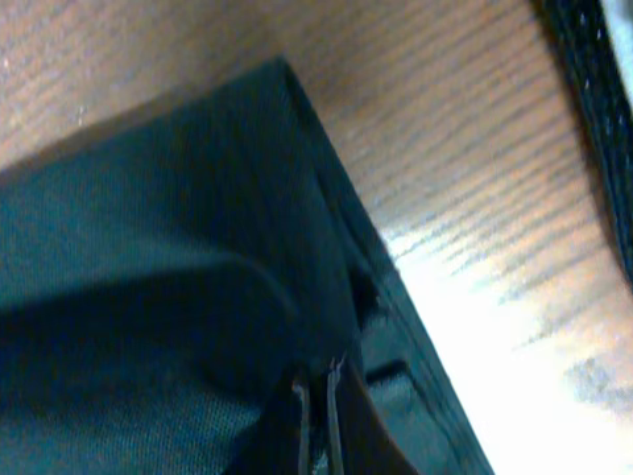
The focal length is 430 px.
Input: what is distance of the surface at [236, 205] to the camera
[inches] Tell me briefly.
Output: That's 4.8 in.
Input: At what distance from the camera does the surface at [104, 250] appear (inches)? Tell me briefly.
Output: Depth: 4.9 in.
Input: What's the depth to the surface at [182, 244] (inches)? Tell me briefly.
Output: Maybe 4.9 in.
